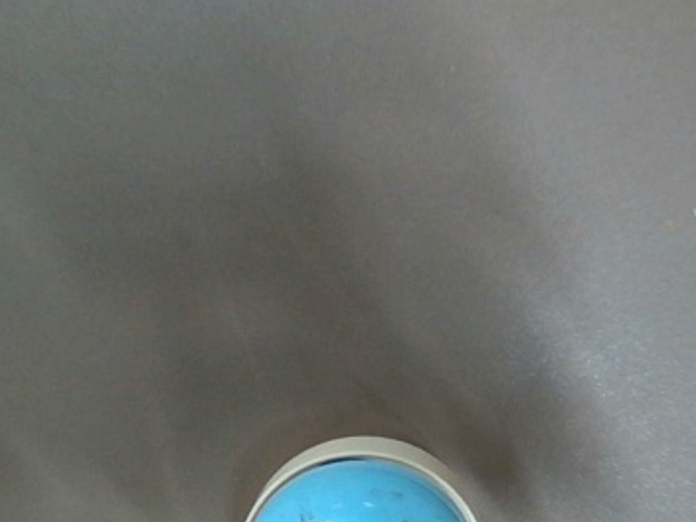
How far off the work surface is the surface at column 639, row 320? The surface at column 639, row 320 is 0.0 inches above the work surface.
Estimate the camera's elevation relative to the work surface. The camera is 7.5 inches above the work surface.
